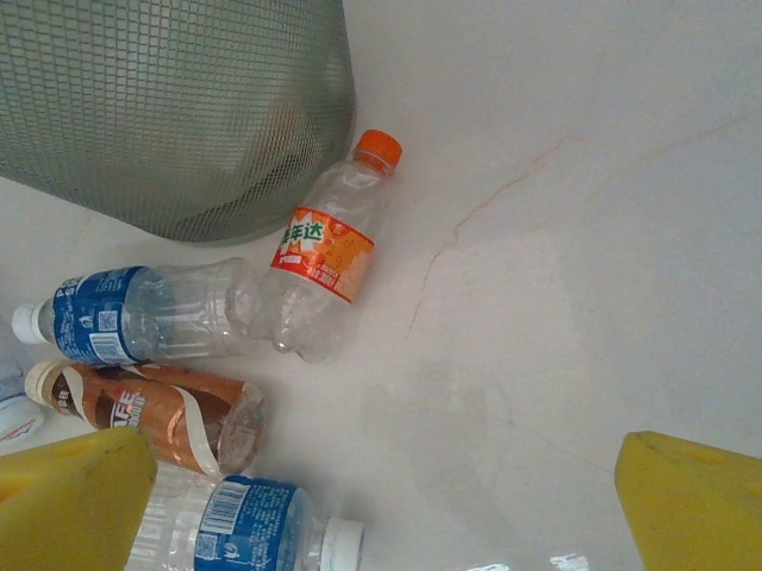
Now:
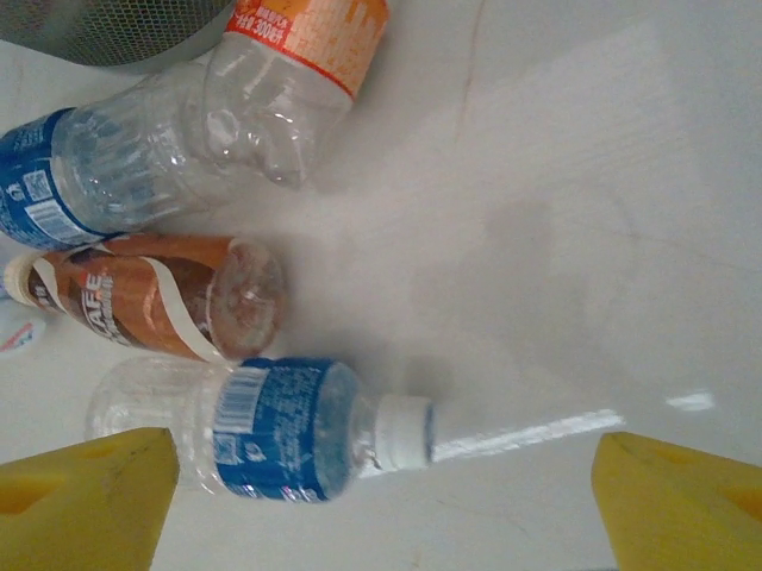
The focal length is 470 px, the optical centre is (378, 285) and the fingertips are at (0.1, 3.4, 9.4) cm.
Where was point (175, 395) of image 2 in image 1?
[171, 497]
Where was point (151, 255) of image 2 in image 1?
[181, 385]
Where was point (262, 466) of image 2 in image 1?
[234, 564]
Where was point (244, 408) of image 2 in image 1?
[228, 514]
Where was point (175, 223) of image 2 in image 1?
[198, 361]
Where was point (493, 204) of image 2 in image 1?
[422, 386]
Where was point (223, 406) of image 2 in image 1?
[211, 510]
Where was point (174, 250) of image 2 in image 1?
[200, 384]
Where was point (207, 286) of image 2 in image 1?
[224, 417]
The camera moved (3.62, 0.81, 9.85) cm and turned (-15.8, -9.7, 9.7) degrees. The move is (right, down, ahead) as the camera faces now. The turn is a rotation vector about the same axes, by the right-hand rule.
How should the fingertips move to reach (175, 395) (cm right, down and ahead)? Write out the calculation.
In image 1: (171, 497)
Lens distortion: small
With the camera's turn undone = (171, 497) rotated by (15.8, 9.7, -9.7) degrees = (296, 370)
Parallax in x = 296 - 175 = 121 px
Pixels from centre = 296 - 378 = -82 px
Depth = (focal length * move right - pixels from centre * move ahead) / parallax = (470 * 3.62 - (-82) * 9.85) / 121 = (1701.4 - (-807.7)) / 121 = 2509.1 / 121 = 20.7 cm
Right of the camera = (x - centre x) * depth / focal length = (175 - 378) * 20.7 / 470 = -8.9 cm
Down from the camera = (y - centre y) * depth / focal length = (395 - 285) * 20.7 / 470 = 4.8 cm
Offset = (right, down, depth) - fingertips = (-8.9, 4.8, 20.7) - (0.1, 3.4, 9.4) = (-9.0, 1.4, 11.3) cm
Would the fingertips close on that exact spot? no
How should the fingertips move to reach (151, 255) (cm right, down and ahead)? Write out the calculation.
In image 1: (181, 385)
Lens distortion: small
With the camera's turn undone = (181, 385) rotated by (15.8, 9.7, -9.7) degrees = (280, 275)
Parallax in x = 280 - 151 = 129 px
Pixels from centre = 280 - 378 = -98 px
Depth = (focal length * move right - pixels from centre * move ahead) / parallax = (470 * 3.62 - (-98) * 9.85) / 129 = (1701.4 - (-965.3)) / 129 = 2666.7 / 129 = 20.7 cm
Right of the camera = (x - centre x) * depth / focal length = (151 - 378) * 20.7 / 470 = -10.0 cm
Down from the camera = (y - centre y) * depth / focal length = (255 - 285) * 20.7 / 470 = -1.3 cm
Offset = (right, down, depth) - fingertips = (-10.0, -1.3, 20.7) - (0.1, 3.4, 9.4) = (-10.1, -4.7, 11.3) cm
Would the fingertips close on that exact spot? no
